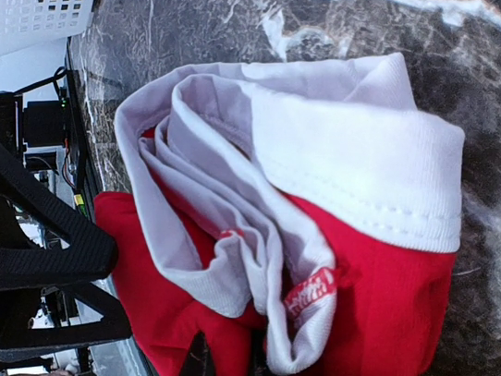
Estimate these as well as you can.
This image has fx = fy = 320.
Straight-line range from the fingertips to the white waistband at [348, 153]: 7.7 centimeters.
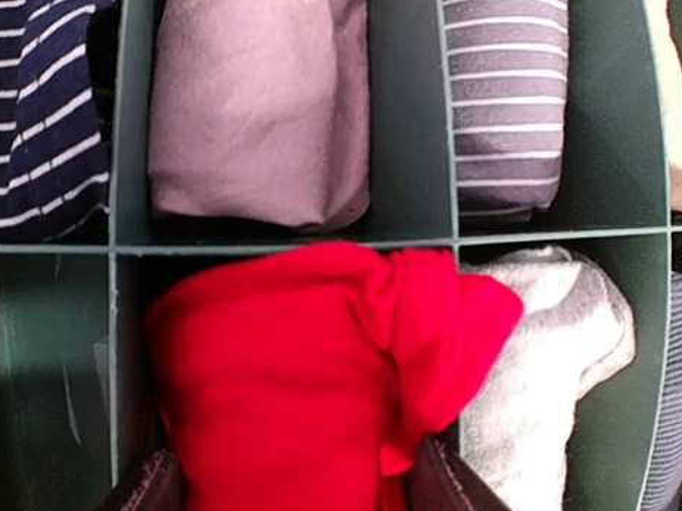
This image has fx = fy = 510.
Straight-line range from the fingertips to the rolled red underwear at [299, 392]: 3.1 centimeters.
